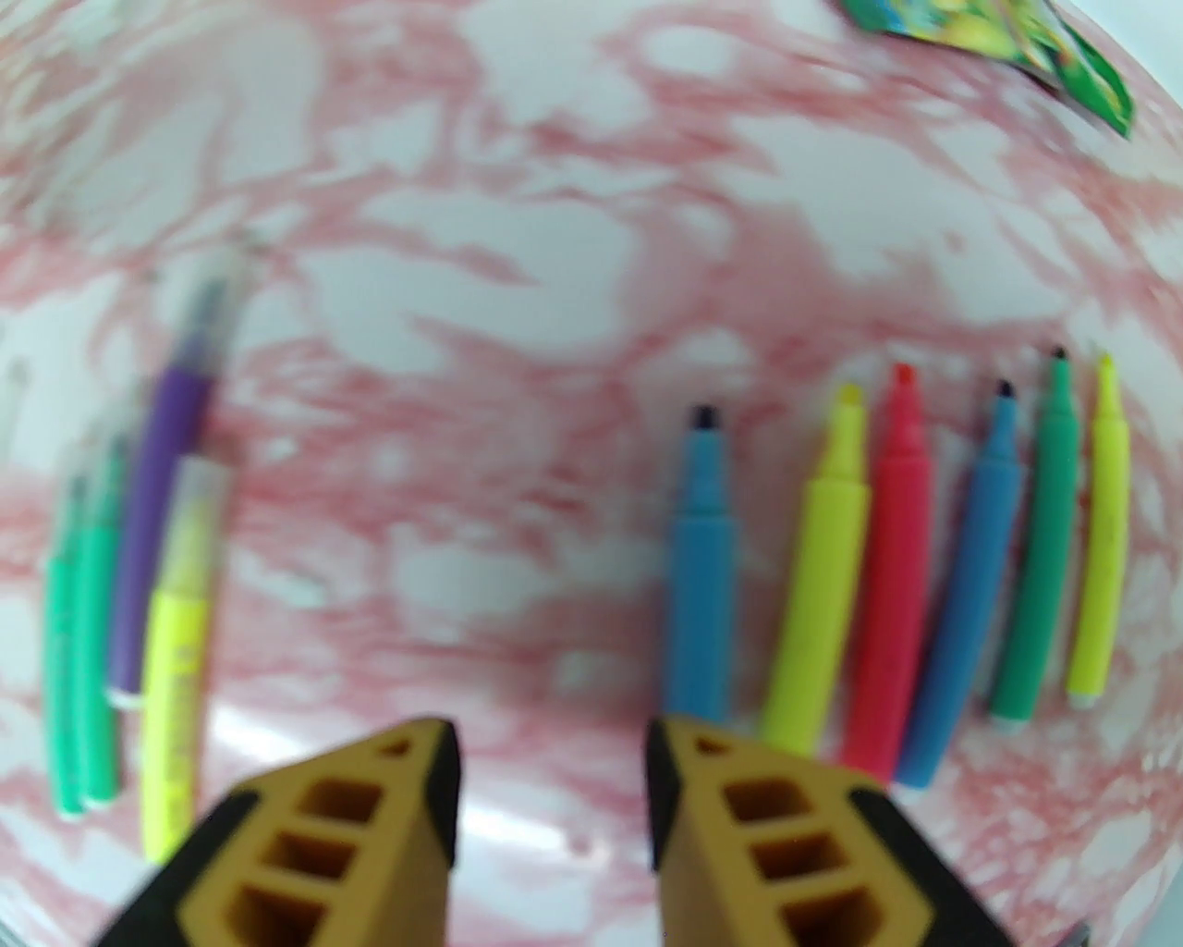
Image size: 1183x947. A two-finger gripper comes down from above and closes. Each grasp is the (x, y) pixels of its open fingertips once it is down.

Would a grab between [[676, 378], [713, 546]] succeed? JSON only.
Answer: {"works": false, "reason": "finger_hits_object"}

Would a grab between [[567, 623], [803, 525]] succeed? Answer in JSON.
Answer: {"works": false, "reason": "blocked"}

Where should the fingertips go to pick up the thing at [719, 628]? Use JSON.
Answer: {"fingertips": [[619, 560], [762, 554]]}

